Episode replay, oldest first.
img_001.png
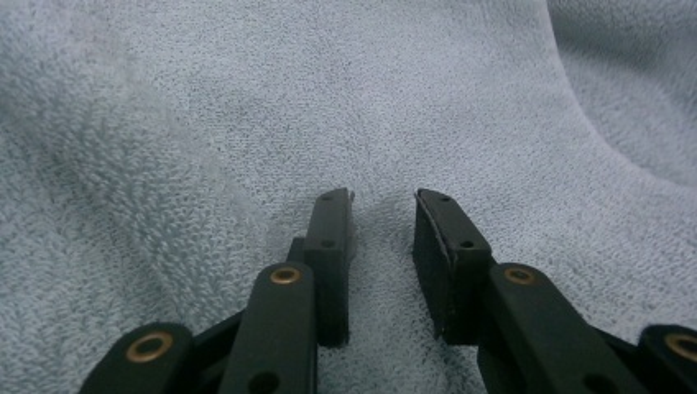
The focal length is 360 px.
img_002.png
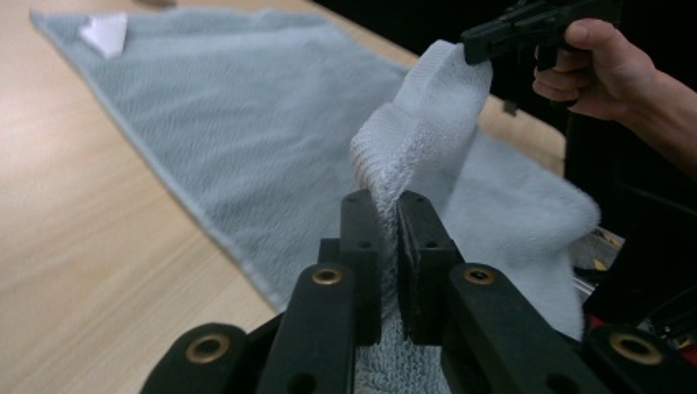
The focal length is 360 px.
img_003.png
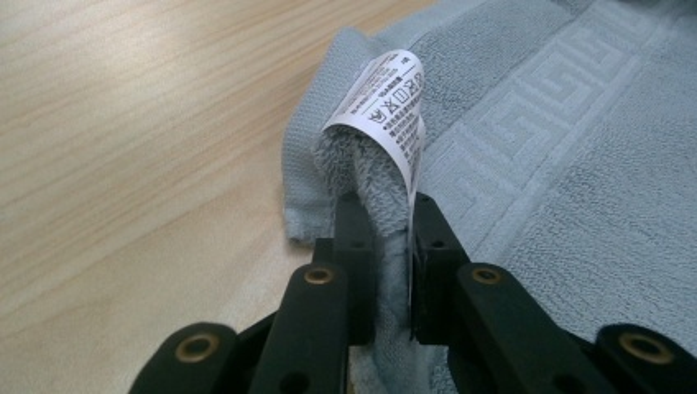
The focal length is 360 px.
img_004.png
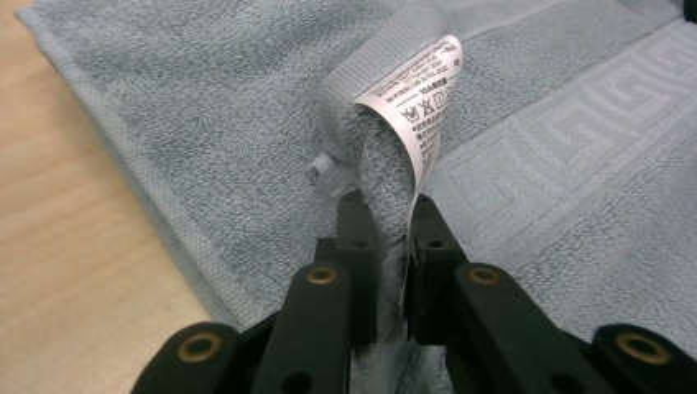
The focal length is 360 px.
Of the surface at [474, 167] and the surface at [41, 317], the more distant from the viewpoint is the surface at [474, 167].
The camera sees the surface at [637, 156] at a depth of 6.4 inches.
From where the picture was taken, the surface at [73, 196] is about 4.1 inches away.
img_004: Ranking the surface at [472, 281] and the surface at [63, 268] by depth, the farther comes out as the surface at [63, 268].
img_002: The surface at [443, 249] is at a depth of 3.1 inches.
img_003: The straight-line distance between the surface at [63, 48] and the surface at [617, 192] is 8.9 inches.
